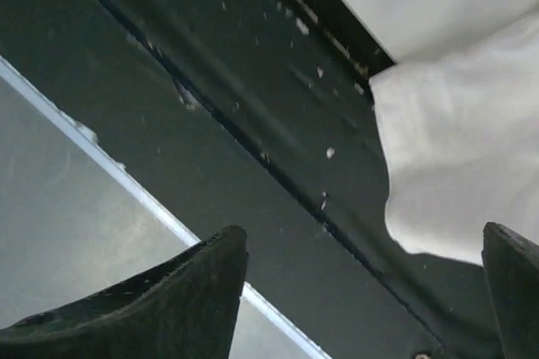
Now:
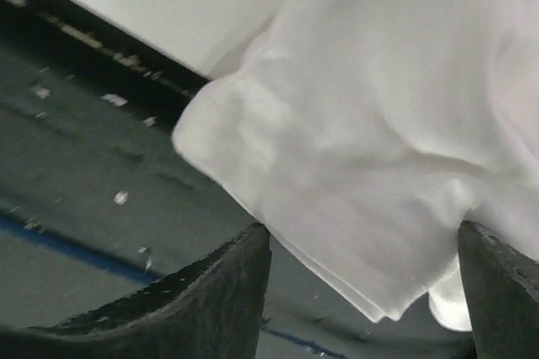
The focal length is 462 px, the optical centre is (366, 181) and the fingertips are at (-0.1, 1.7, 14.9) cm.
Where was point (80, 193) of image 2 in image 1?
[307, 142]
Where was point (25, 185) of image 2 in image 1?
[276, 127]
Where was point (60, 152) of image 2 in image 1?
[310, 113]
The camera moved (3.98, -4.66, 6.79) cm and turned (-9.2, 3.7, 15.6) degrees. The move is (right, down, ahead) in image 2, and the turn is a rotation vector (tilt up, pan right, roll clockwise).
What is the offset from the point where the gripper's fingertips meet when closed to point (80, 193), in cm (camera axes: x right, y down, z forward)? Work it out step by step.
Match in image 1: (307, 142)
Lens distortion: small
Without the rotation = (307, 142) rotated by (9.2, -3.7, -15.6) degrees = (256, 88)
Disparity in x = 256 - 80 = 176 px
Pixels from centre = 256 - 366 = -110 px
Depth = (focal length · move right - pixels from centre · move ahead) / disparity = (462 · 3.98 - (-110) · 6.79) / 176 = (1838.76 - (-746.9)) / 176 = 2585.66 / 176 = 14.7 cm
Right of the camera = (x - centre x) · depth / focal length = (80 - 366) · 14.7 / 462 = -9.1 cm
Down from the camera = (y - centre y) · depth / focal length = (193 - 181) · 14.7 / 462 = 0.4 cm
Offset = (right, down, depth) - fingertips = (-9.1, 0.4, 14.7) - (-0.1, 1.7, 14.9) = (-9.0, -1.3, -0.2) cm
Between the fingers? no
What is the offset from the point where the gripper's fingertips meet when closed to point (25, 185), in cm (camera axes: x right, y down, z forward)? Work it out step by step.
Match in image 1: (276, 127)
Lens distortion: small
Without the rotation = (276, 127) rotated by (9.2, -3.7, -15.6) degrees = (220, 81)
Disparity in x = 220 - 25 = 195 px
Pixels from centre = 220 - 366 = -146 px
Depth = (focal length · move right - pixels from centre · move ahead) / disparity = (462 · 3.98 - (-146) · 6.79) / 195 = (1838.76 - (-991.34)) / 195 = 2830.1 / 195 = 14.5 cm
Right of the camera = (x - centre x) · depth / focal length = (25 - 366) · 14.5 / 462 = -10.7 cm
Down from the camera = (y - centre y) · depth / focal length = (185 - 181) · 14.5 / 462 = 0.1 cm
Offset = (right, down, depth) - fingertips = (-10.7, 0.1, 14.5) - (-0.1, 1.7, 14.9) = (-10.6, -1.6, -0.4) cm
Between the fingers? no
